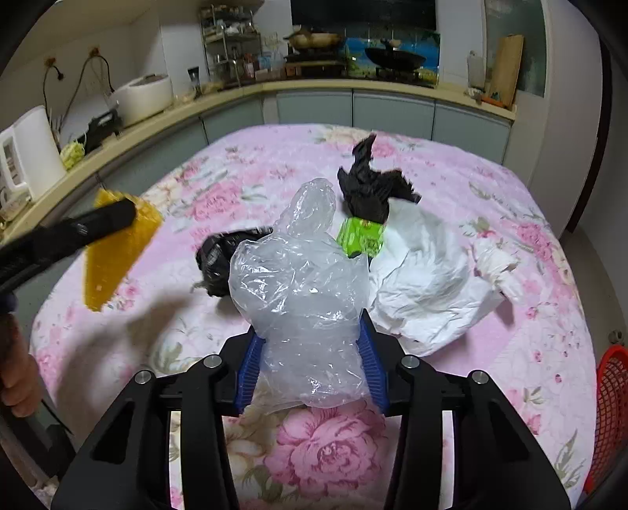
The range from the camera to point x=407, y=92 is 77 cm.
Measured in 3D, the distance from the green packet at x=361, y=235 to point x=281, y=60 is 158 cm.
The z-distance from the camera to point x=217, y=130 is 77 cm.
